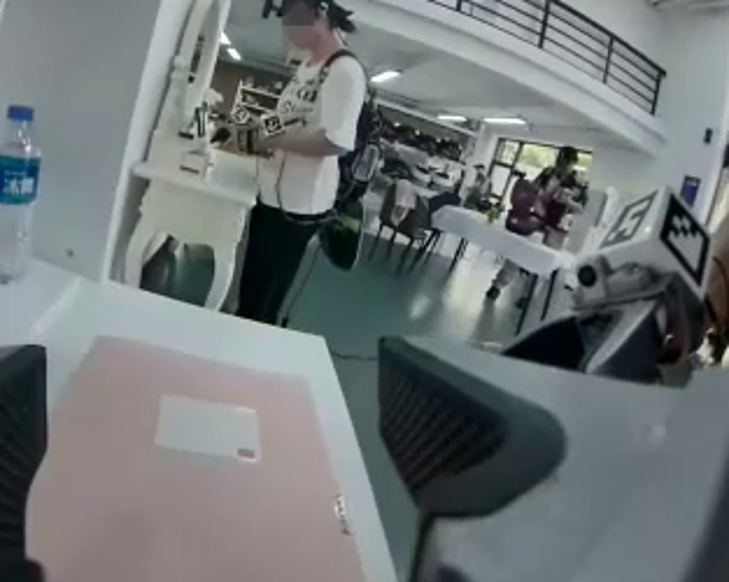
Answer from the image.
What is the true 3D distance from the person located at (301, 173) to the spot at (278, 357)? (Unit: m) 0.836 m
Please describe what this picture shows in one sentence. The picture shows a bright indoor space with white tables, a flat pink item and a bottle in the foreground, a person in a white T-shirt standing at an ornate white table, and other people farther back beneath a railed balcony.
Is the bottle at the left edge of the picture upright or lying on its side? The bottle is upright.
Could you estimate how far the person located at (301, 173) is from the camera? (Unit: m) 1.164 m
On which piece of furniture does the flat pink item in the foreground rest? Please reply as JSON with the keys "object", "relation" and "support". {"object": "flat pink item", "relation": "on", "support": "white table"}
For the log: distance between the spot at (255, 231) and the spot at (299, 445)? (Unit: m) 1.118 m
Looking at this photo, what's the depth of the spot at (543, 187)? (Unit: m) 3.141 m
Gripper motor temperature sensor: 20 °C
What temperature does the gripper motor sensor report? The gripper motor sensor reports a temperature of 20 °C.
